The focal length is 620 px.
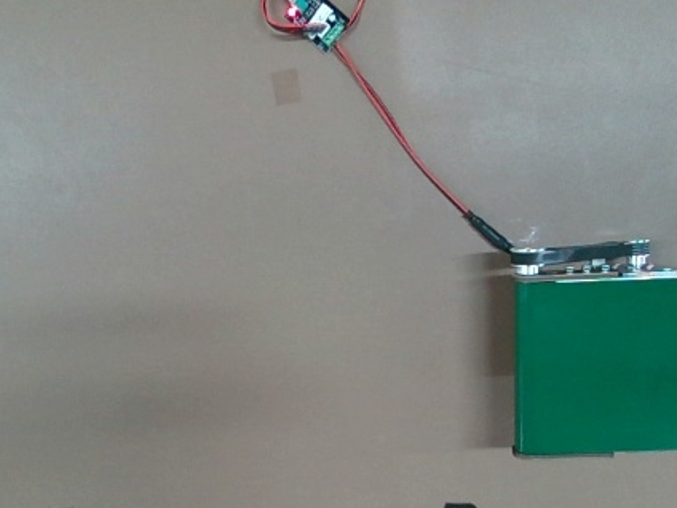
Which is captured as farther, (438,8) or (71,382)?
(71,382)

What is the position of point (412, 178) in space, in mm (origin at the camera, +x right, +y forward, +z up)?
(67, 573, 68)

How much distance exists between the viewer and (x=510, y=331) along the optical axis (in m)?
0.59

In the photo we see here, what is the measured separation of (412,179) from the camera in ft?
1.88

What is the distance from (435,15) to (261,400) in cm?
38.8

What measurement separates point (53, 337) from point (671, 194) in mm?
594

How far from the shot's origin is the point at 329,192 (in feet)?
1.89

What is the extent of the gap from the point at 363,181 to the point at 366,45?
0.12 meters

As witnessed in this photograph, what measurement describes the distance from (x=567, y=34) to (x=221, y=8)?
0.31 m

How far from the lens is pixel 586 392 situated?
1.707ft

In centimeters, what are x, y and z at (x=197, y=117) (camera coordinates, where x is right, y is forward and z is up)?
(-13.0, 56.9, 12.5)

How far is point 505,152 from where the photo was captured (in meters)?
0.57

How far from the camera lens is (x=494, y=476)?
60.0 cm

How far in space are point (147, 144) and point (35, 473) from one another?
0.35 metres

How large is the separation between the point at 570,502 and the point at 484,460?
0.09 metres

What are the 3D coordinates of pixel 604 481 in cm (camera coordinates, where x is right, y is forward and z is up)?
(25.7, 60.0, -22.1)

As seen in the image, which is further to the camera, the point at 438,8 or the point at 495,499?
the point at 495,499

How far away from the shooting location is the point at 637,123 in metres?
0.57

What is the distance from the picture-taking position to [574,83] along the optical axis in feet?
1.85

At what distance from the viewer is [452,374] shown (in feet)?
1.94
